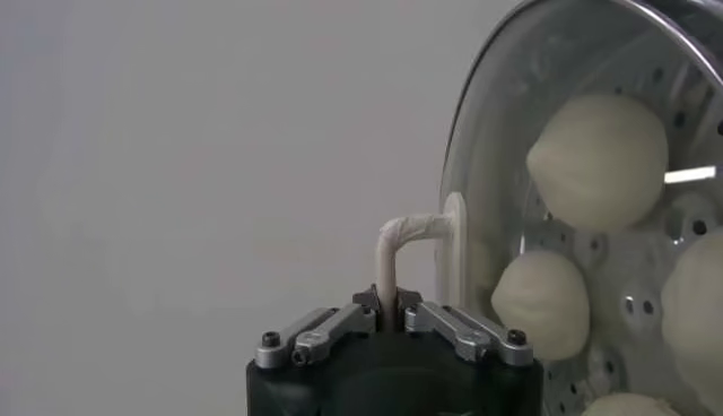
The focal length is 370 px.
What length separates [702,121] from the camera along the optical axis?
0.173 metres

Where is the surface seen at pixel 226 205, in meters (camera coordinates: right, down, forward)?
(-0.177, -0.006, 0.480)

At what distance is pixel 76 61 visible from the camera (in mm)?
484

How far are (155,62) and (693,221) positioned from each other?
57.3cm

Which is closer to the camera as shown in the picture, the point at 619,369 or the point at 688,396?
the point at 688,396

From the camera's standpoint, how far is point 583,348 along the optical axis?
24.7 cm

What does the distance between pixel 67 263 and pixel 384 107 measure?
1.485 ft

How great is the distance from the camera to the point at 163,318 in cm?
46.3

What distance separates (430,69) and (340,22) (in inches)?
5.53

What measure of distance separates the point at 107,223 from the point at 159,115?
15.3 centimetres

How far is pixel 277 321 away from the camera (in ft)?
1.551

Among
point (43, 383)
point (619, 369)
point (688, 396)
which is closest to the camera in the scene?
point (688, 396)

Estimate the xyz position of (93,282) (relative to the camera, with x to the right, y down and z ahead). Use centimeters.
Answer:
(-33.9, 9.1, 46.1)

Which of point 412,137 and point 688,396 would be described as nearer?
point 688,396

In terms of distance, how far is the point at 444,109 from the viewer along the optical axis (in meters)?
0.509

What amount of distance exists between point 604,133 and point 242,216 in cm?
40.5

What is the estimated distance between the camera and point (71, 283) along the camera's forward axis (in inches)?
18.11

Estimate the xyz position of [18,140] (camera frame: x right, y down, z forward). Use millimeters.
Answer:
(-442, -88, 472)

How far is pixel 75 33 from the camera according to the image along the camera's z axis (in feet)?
1.598

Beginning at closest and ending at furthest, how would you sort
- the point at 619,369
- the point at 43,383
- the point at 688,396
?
1. the point at 688,396
2. the point at 619,369
3. the point at 43,383

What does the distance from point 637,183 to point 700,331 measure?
0.309 feet

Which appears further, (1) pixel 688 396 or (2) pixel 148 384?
(2) pixel 148 384

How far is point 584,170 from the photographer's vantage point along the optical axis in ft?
0.663
